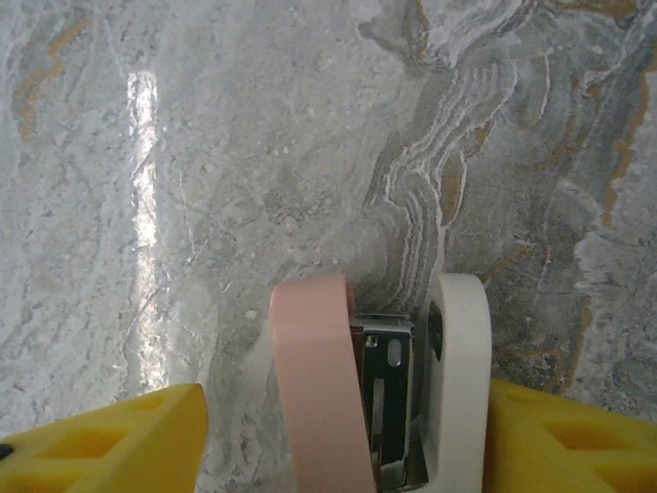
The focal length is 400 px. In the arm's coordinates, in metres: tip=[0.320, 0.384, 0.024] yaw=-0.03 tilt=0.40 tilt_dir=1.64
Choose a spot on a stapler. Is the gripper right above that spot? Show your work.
Stapler: at (375, 381)
Where the gripper would land: (334, 398)
Gap right in the picture ≈ 0.009 m
Gap up in the picture ≈ 0.010 m
Picture right, in the arm's axes = (cos(yaw), sin(yaw)) = (cos(-0.03), sin(-0.03)) = (1.000, -0.030)
Picture up, in the arm's axes = (-sin(yaw), cos(yaw)) = (0.030, 1.000)
Move = gap right × picture right + gap up × picture up = 0.009 × (1.000, -0.030) + 0.010 × (0.030, 1.000) = (0.009, 0.010) m
Target = tip + move = (0.320, 0.384) + (0.009, 0.010) = (0.329, 0.394) m
Length of the move = √(0.009² + 0.010²) = 0.013 m
Lined up (within 0.02 m)? 0.013 < 0.02, so yes
